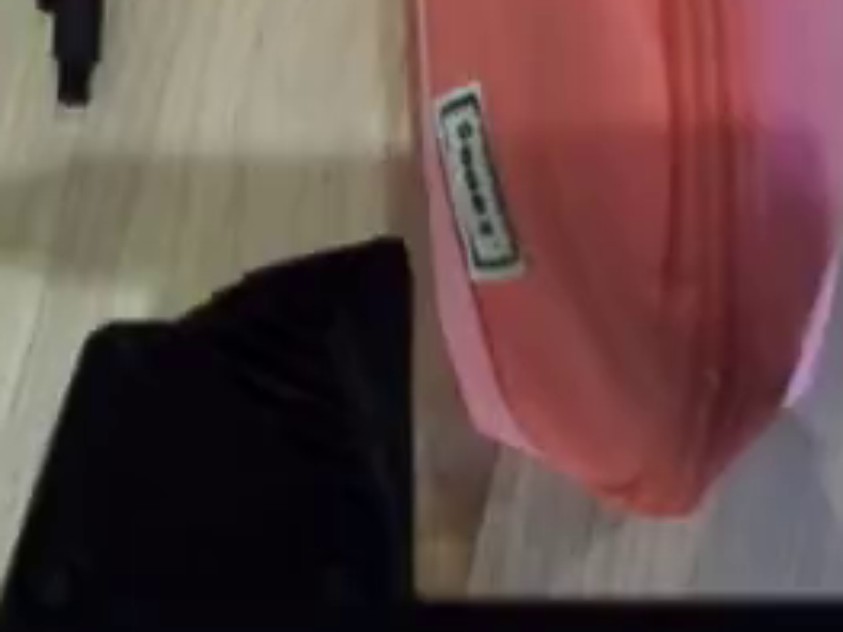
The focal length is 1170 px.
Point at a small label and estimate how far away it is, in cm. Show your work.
Position in the image: (463, 123)
Endpoints: (452, 90), (498, 276)
Apparent size = sqrt((498 - 452)^2 + (276 - 90)^2) = 192 px
Physical size: about 3.6 cm
Depth = focal length * physical size / apparent size = 1170 * 3.6 / 192 = 21.9 cm
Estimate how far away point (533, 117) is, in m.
0.20
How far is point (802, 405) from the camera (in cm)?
26.4
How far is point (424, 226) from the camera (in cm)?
26.3
